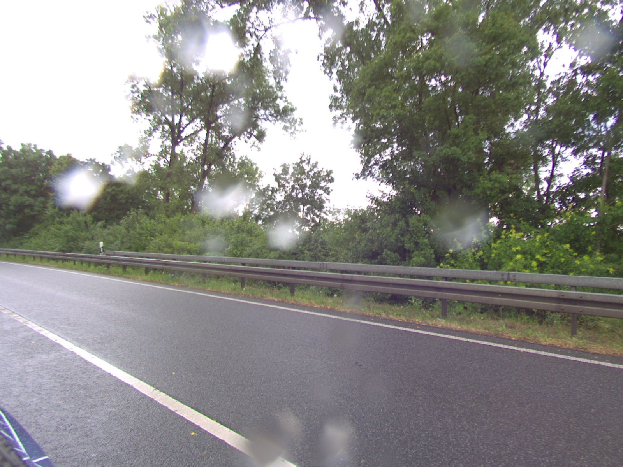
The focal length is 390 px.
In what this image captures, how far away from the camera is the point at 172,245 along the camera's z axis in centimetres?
1667

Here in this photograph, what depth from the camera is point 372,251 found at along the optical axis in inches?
418

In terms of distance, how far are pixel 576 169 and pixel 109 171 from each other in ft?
114

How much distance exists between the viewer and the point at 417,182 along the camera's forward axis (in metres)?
10.3

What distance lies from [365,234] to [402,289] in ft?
15.2

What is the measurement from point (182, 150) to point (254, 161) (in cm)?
927

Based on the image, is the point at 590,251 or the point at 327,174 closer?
the point at 590,251

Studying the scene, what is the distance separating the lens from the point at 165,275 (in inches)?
569

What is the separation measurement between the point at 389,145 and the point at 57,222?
28.7 meters

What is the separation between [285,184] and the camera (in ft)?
133

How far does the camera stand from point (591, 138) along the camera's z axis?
904 centimetres

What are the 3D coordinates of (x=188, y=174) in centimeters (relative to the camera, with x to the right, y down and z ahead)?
(-1032, -479, 3277)

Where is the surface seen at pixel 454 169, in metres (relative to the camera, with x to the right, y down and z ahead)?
(3.71, -1.62, 10.04)

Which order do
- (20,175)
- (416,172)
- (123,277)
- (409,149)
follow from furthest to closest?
(20,175)
(123,277)
(409,149)
(416,172)

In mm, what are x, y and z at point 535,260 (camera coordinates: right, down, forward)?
(4477, 516, 7691)

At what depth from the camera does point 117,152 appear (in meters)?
33.3

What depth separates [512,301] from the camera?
5950 millimetres

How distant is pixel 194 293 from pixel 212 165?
27071mm

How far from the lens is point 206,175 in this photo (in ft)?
117

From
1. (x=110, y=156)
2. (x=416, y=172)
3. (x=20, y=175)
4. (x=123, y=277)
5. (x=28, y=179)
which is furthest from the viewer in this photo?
(x=28, y=179)

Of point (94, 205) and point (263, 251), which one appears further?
point (94, 205)

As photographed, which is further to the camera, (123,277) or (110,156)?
(110,156)

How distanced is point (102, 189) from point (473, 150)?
31.6 m
